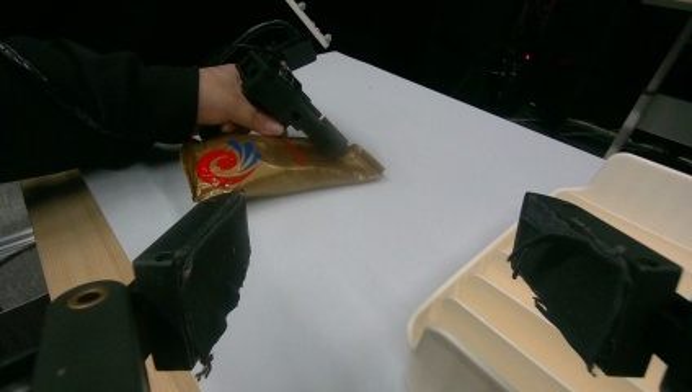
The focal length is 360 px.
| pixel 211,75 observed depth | 33.7 centimeters |
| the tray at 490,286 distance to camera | 20.0 centimeters |
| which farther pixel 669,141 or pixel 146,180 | Pixel 669,141 |
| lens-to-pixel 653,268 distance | 6.2 centimeters |
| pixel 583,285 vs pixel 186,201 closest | Pixel 583,285 |
